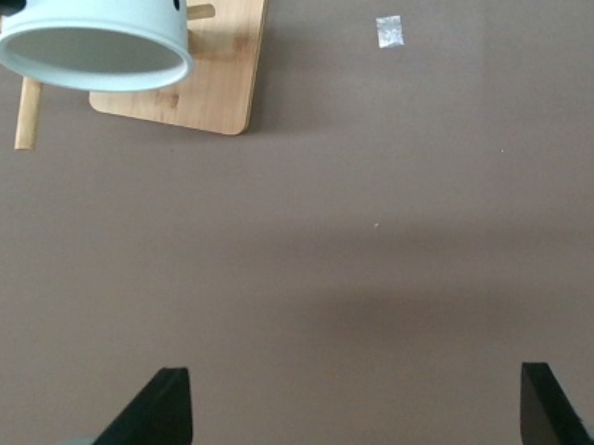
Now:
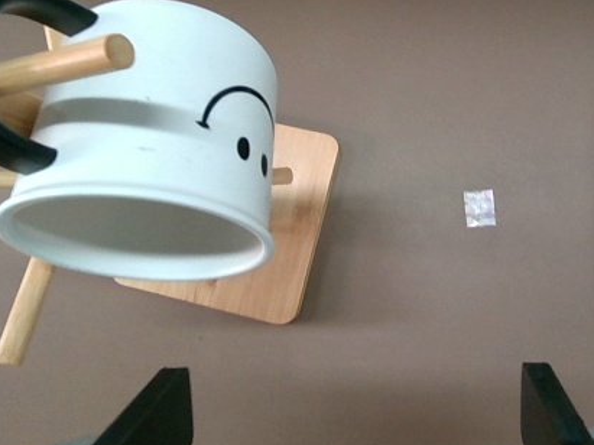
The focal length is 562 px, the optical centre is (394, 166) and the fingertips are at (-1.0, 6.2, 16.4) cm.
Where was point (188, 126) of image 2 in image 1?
out of view
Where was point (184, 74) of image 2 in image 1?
out of view
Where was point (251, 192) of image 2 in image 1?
[168, 22]
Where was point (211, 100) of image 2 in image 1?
out of view
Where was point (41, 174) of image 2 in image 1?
[18, 15]
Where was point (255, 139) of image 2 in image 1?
out of view
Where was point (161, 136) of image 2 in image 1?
out of view
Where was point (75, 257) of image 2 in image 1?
[55, 76]
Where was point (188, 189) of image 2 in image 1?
[122, 21]
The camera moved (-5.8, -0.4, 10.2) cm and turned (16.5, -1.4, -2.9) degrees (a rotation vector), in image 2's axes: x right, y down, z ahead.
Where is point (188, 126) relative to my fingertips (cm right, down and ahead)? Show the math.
In image 1: out of view, so can't triangulate
Depth ≈ 18.9 cm
Right of the camera = (x - centre x) * depth / focal length = (188 - 394) * 18.9 / 562 = -6.9 cm
Down from the camera = (y - centre y) * depth / focal length = (126 - 166) * 18.9 / 562 = -1.3 cm
Offset = (right, down, depth) - fingertips = (-6.9, -1.3, 18.9) - (-1.0, 6.2, 16.4) = (-5.9, -7.5, 2.5) cm
Would closing now pinch that exact spot? no
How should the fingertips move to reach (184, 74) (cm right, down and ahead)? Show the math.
In image 1: out of view, so can't triangulate
Depth ≈ 19.5 cm
Right of the camera = (x - centre x) * depth / focal length = (184 - 394) * 19.5 / 562 = -7.3 cm
Down from the camera = (y - centre y) * depth / focal length = (74 - 166) * 19.5 / 562 = -3.2 cm
Offset = (right, down, depth) - fingertips = (-7.3, -3.2, 19.5) - (-1.0, 6.2, 16.4) = (-6.3, -9.4, 3.1) cm
Would closing now pinch that exact spot? no
